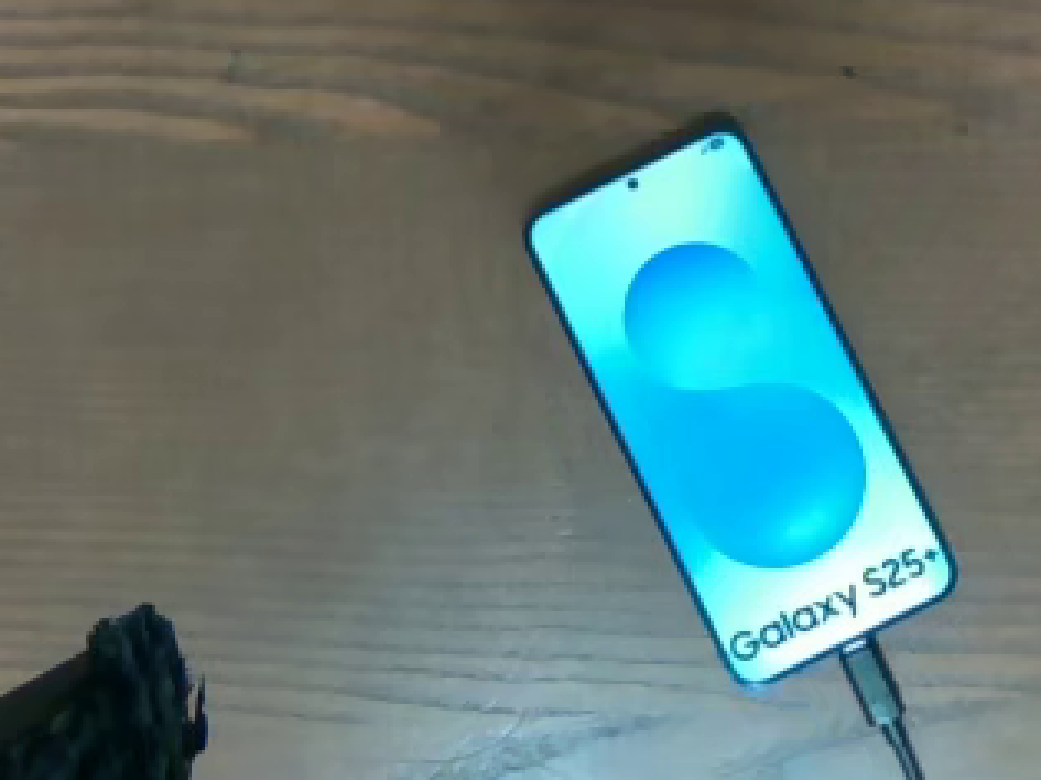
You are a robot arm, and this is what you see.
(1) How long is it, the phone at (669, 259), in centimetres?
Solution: 15.8 cm
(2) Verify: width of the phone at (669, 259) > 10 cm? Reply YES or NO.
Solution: NO
